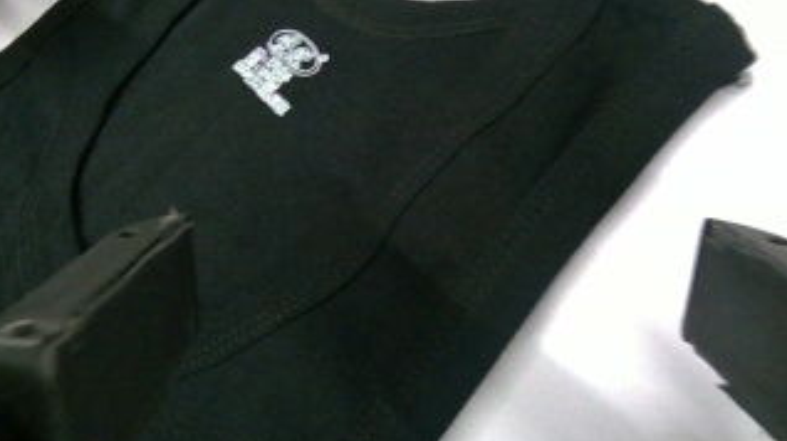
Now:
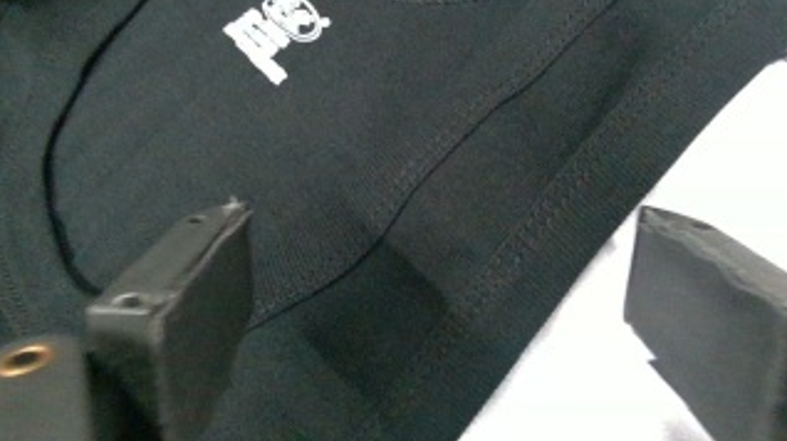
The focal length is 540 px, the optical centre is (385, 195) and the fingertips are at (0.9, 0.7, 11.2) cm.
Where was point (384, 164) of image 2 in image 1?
[378, 186]
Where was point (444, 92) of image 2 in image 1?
[430, 121]
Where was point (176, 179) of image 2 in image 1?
[192, 204]
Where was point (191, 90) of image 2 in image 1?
[204, 122]
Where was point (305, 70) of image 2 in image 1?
[307, 102]
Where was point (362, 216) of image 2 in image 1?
[358, 234]
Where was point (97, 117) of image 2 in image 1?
[120, 149]
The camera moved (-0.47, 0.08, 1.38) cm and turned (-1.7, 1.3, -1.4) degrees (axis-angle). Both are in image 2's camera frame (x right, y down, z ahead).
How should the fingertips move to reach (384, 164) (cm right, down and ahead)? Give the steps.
Same point in image 1: (378, 186)
Lens distortion: small
Corrected for the turn = (378, 186) rotated by (1.7, -1.3, 1.4) degrees = (366, 170)
Shift in x = 366 − 384 = -18 px
Pixels from centre = 366 − 385 = -19 px
Depth = (focal length × move right − pixels from centre × move ahead) / shift = (540 × (-0.47) − (-19) × 1.38) / (-18) = (-253.8 − (-26.22)) / (-18) = -227.58 / (-18) = 12.6 cm
Right of the camera = (x − centre x) × depth / focal length = (384 − 385) × 12.6 / 540 = 0.0 cm
Down from the camera = (y − centre y) × depth / focal length = (164 − 195) × 12.6 / 540 = -0.7 cm
Offset = (right, down, depth) − fingertips = (0.0, -0.7, 12.6) − (0.9, 0.7, 11.2) = (-0.9, -1.4, 1.4) cm
Between the fingers? no
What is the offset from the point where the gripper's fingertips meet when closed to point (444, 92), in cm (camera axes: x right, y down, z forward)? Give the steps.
Same point in image 1: (430, 121)
Lens distortion: small
Corrected for the turn = (430, 121) rotated by (1.7, -1.3, 1.4) degrees = (420, 106)
Shift in x = 420 − 444 = -24 px
Pixels from centre = 420 − 385 = 35 px
Depth = (focal length × move right − pixels from centre × move ahead) / shift = (540 × (-0.47) − 35 × 1.38) / (-24) = (-253.8 − 48.3) / (-24) = -302.1 / (-24) = 12.6 cm
Right of the camera = (x − centre x) × depth / focal length = (444 − 385) × 12.6 / 540 = 1.4 cm
Down from the camera = (y − centre y) × depth / focal length = (92 − 195) × 12.6 / 540 = -2.4 cm
Offset = (right, down, depth) − fingertips = (1.4, -2.4, 12.6) − (0.9, 0.7, 11.2) = (0.5, -3.1, 1.4) cm
Between the fingers? no
